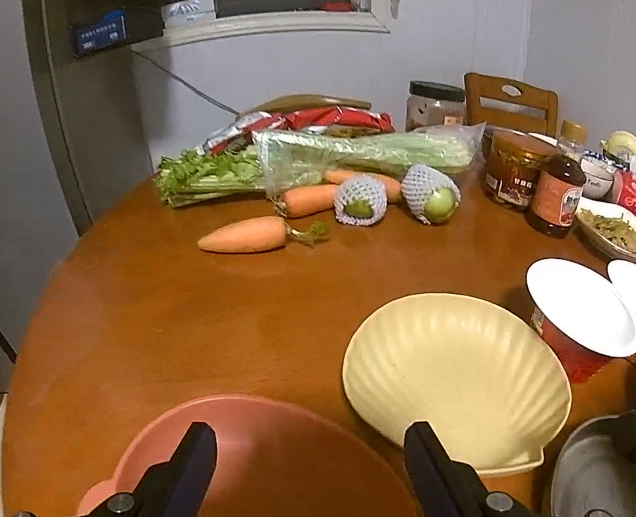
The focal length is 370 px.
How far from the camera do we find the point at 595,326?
220 millimetres

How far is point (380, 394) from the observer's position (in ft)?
0.693

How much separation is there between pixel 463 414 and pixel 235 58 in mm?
1341

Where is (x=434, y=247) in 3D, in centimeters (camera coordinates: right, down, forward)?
(12.1, -1.4, 37.4)

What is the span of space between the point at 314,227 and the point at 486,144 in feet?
1.207

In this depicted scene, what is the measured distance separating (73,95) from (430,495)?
3.306 feet

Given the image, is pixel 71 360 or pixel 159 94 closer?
pixel 71 360

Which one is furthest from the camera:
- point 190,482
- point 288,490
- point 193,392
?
point 193,392

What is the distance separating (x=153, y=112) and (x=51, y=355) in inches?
48.07

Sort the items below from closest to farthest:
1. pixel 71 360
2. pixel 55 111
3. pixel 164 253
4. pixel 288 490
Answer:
pixel 288 490 < pixel 71 360 < pixel 164 253 < pixel 55 111

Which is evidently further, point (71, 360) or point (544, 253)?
point (544, 253)

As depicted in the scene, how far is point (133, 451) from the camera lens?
0.519ft

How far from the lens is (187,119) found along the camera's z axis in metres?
1.272

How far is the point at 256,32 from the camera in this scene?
3.742 ft

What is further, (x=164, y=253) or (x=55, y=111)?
(x=55, y=111)

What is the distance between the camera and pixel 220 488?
0.541 ft

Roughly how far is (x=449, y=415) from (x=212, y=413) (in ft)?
0.474

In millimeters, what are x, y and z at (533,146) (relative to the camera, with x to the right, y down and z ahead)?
(288, -166, 428)

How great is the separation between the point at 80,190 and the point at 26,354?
0.650m

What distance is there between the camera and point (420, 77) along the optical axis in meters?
1.316

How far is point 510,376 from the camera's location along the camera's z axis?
0.225m

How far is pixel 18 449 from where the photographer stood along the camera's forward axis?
0.570ft

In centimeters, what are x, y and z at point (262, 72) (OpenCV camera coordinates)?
(-19.5, -69.8, 123.5)
